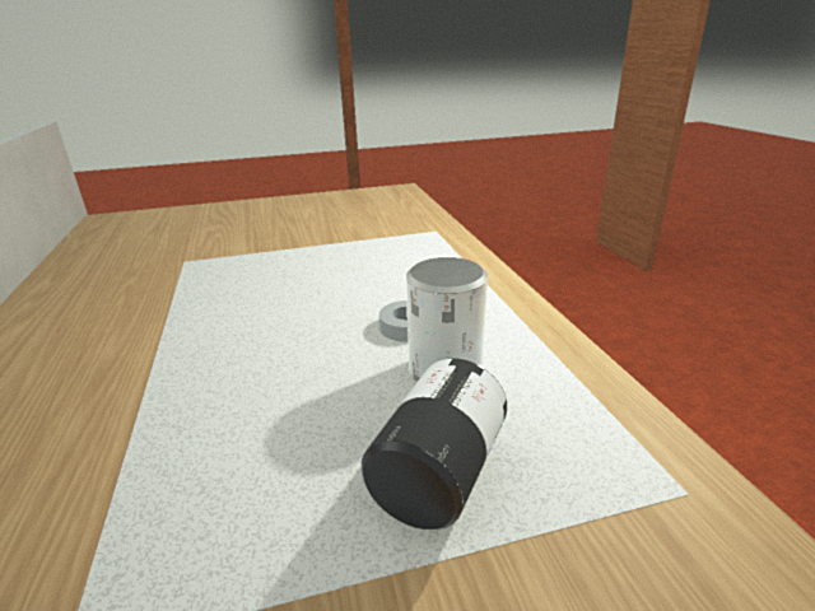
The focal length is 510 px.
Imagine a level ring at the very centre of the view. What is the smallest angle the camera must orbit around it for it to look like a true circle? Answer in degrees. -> 62
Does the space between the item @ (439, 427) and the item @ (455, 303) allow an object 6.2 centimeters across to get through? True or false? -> False
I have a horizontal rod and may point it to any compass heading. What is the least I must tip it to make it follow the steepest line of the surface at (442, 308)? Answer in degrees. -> 90
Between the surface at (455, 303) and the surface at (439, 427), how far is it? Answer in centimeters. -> 13.1
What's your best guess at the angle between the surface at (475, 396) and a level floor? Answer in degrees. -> 34
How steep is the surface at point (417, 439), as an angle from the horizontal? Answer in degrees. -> 5
